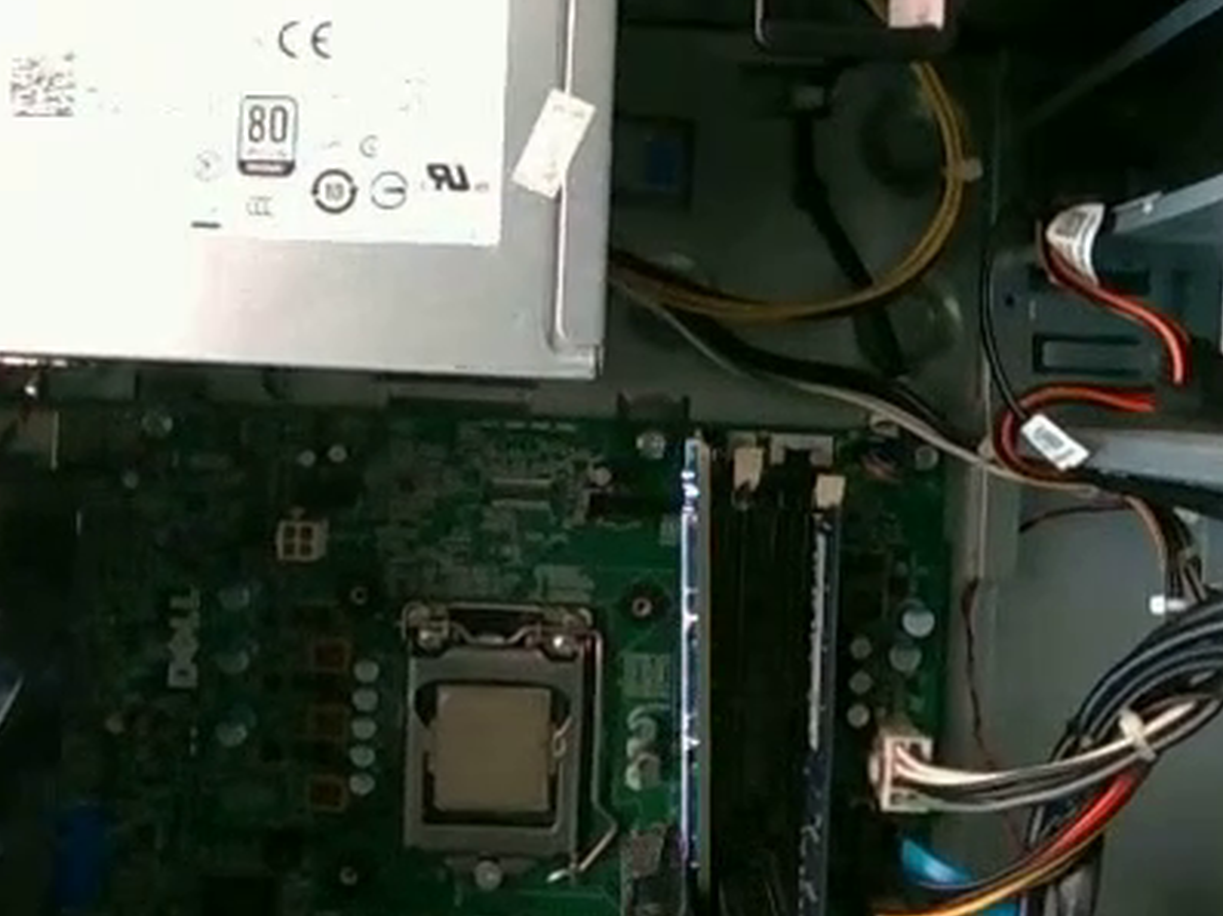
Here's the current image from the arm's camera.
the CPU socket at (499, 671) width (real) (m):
0.047
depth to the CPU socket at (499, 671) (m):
0.318
